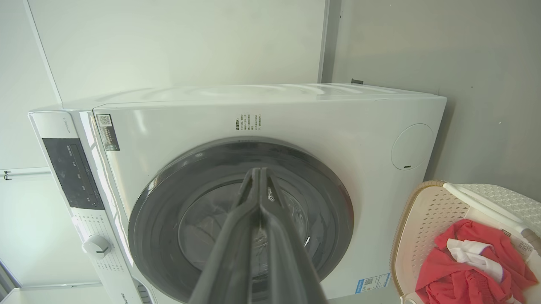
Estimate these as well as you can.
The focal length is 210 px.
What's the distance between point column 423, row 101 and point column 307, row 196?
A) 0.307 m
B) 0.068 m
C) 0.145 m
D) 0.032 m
A

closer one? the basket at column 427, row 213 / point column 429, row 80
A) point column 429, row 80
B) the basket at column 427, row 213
B

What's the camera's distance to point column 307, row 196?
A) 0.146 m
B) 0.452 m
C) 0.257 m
B

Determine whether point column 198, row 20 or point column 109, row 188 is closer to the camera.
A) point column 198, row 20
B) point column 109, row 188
B

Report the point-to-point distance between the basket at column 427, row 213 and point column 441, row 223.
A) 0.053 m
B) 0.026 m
A

